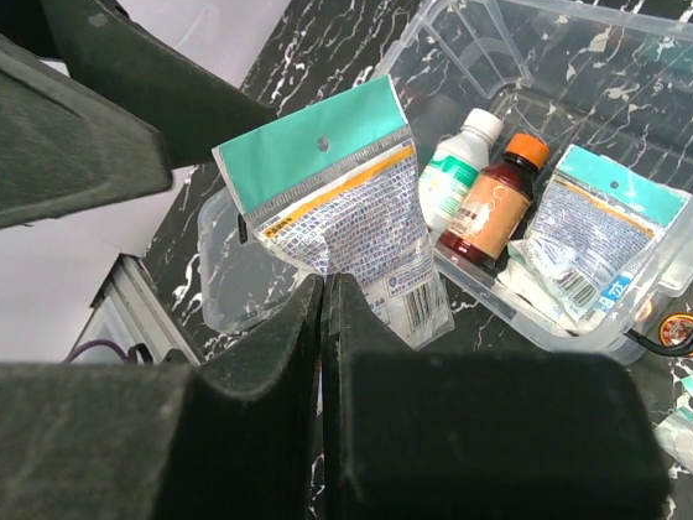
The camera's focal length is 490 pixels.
Depth reading at the brown bottle? Answer in inches. -> 13.5 inches.
Actual length of the brown bottle, please. Answer in inches. -> 3.9 inches.
Can you estimate how wide the brown bottle actually is? Answer in inches. -> 1.6 inches.
